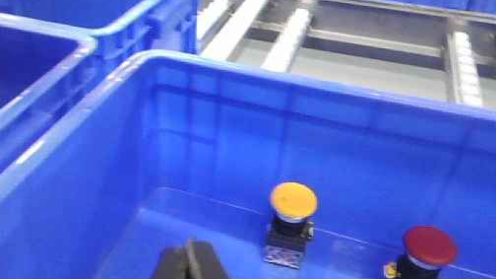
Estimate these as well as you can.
If I want a cropped picture showing the red button at column 429, row 244 without the yellow button at column 293, row 199, should I cut from the right or left side?
a: left
b: right
-> a
Turn the image upside down: which of the red button at column 429, row 244 or the yellow button at column 293, row 199 would now appear lower?
a: the yellow button
b: the red button
-> a
Which edge of the image, left or right, should be trimmed inward to remove the red button at column 429, row 244 while keeping the yellow button at column 293, row 199?
a: right
b: left
-> a
Which side of the photo is the box at column 173, row 154 on, right or left?
a: left
b: right
-> a
